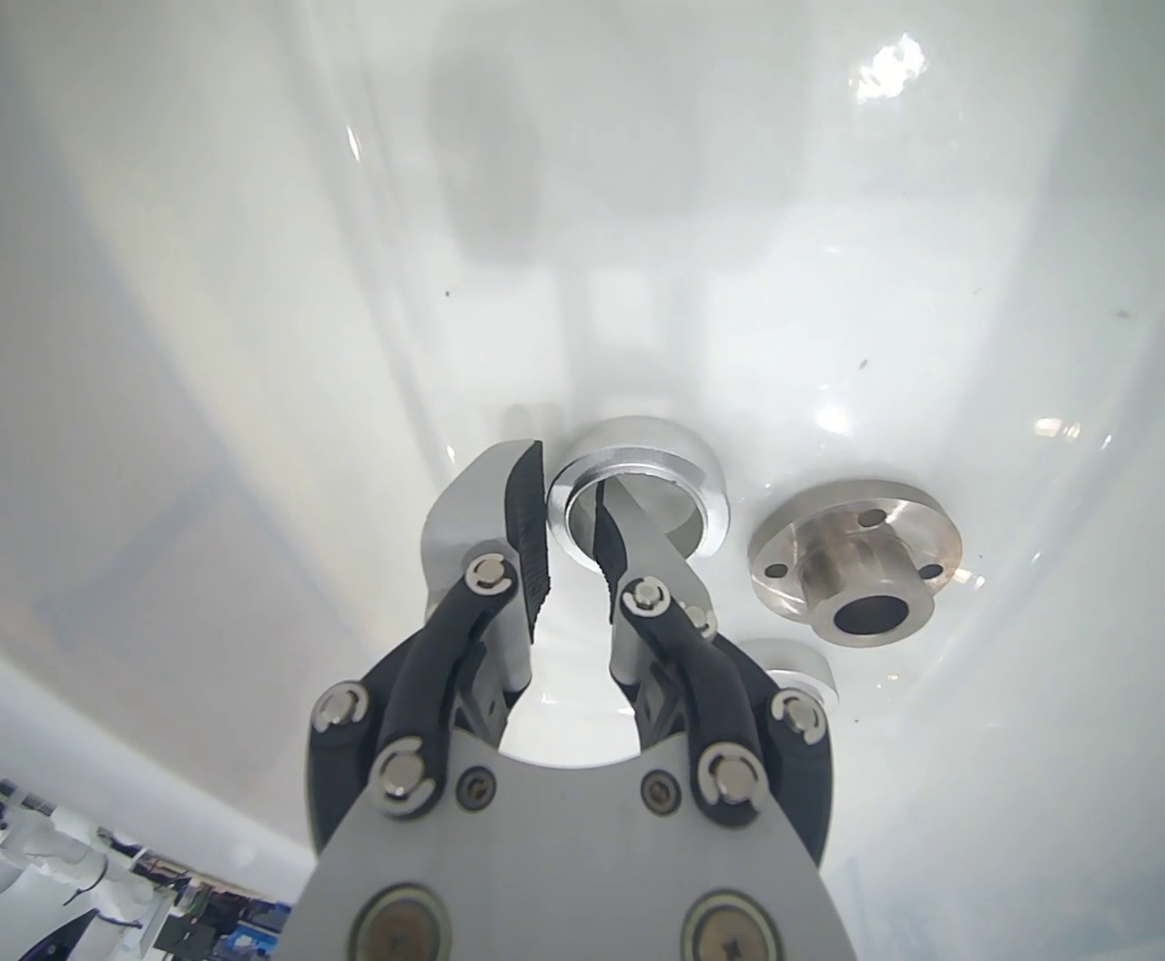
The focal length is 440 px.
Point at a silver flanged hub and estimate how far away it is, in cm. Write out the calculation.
Pixel: (856, 561)
Opposite edges: (813, 627), (895, 482)
Span in the image = sqrt((895 - 813)**2 + (627 - 482)**2) = 167 px
Physical span ~ 4.4 cm
Depth = focal length * physical span / span in the image = 440 * 4.4 / 167 = 11.6 cm
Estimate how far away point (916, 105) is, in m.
0.068
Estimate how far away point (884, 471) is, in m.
0.112
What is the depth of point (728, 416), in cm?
10.9
